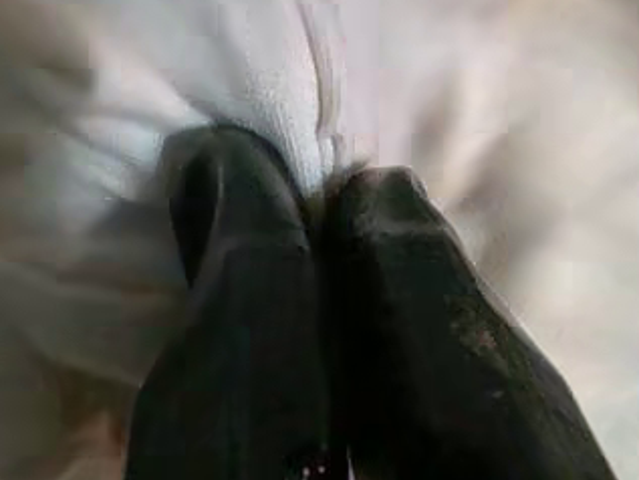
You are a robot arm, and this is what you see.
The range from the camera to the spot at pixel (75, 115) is 9.7 centimeters.
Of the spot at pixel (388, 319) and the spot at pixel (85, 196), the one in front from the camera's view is the spot at pixel (388, 319).
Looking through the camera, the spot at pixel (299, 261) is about 7.2 centimeters away.
